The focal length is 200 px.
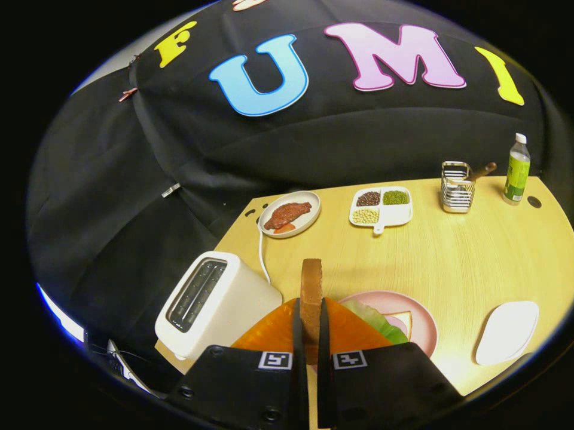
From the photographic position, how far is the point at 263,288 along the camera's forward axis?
29.8cm

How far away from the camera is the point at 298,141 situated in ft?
2.039

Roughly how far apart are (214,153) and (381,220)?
718mm

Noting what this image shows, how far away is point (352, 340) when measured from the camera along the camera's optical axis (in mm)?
75

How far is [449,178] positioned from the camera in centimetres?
30.9

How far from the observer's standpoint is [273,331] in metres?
0.090

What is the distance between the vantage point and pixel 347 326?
0.293ft

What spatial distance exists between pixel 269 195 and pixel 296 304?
2.485 ft

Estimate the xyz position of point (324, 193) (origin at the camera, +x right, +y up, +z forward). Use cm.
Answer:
(12.7, 8.3, 65.1)

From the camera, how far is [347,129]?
0.530 metres

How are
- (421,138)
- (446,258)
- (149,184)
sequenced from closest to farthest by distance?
(446,258) < (421,138) < (149,184)

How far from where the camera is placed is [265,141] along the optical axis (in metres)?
0.663

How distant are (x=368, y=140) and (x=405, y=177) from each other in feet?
0.630

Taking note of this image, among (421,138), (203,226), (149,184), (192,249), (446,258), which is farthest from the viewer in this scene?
(203,226)

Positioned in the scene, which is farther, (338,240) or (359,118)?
(359,118)

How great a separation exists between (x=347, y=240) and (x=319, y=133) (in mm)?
395

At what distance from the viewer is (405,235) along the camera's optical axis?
37.3cm

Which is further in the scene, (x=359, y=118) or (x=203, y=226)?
(x=203, y=226)

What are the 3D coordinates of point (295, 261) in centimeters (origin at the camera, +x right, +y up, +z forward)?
(1.9, -12.4, 44.8)

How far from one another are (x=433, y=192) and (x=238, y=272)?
1.758ft

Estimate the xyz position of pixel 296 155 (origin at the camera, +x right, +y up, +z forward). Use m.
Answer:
(0.030, 0.240, 0.662)

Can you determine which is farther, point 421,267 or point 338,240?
point 338,240

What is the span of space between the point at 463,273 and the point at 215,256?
439mm
